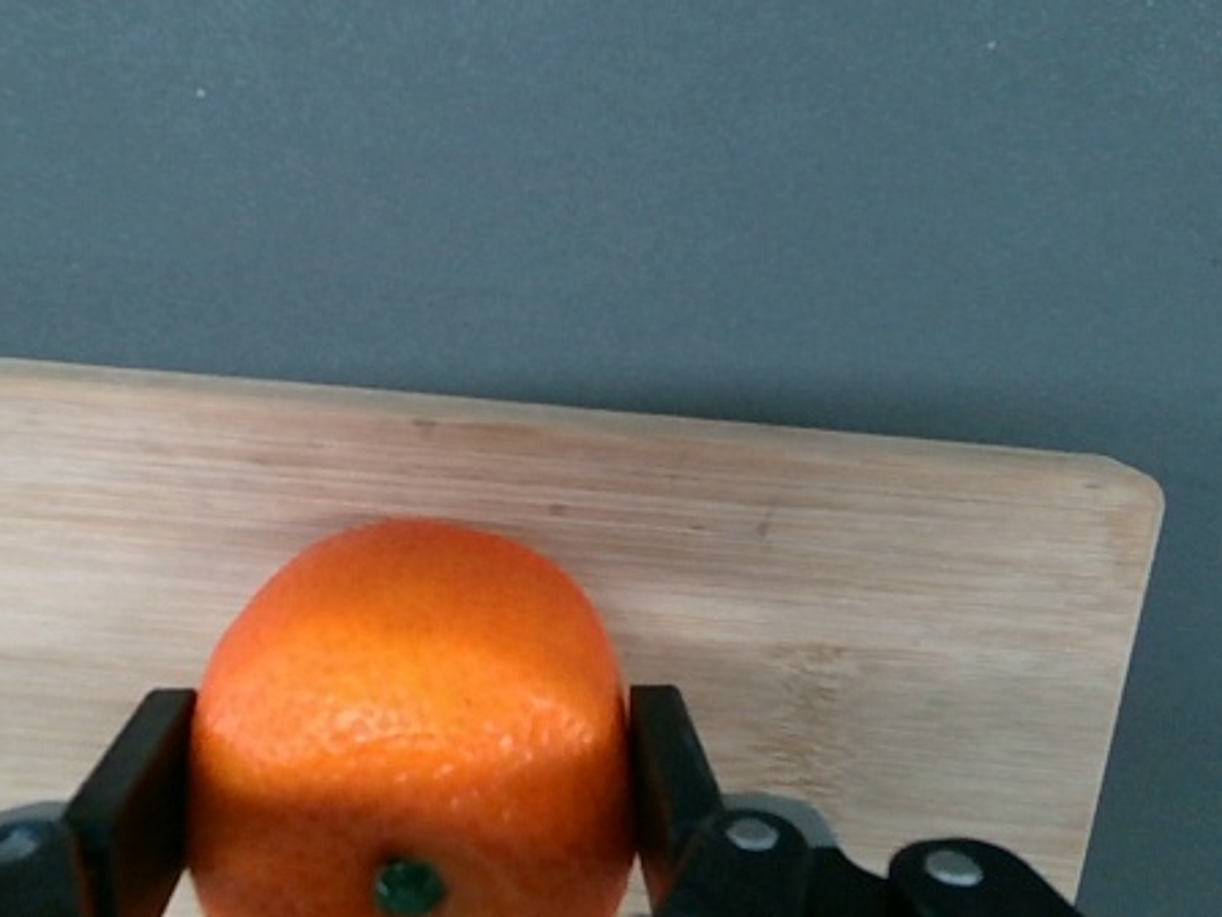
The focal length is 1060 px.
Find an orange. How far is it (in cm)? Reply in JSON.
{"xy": [410, 803], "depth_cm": 13.1}
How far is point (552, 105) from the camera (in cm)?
18.2
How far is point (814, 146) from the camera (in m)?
0.18
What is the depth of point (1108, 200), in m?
0.18
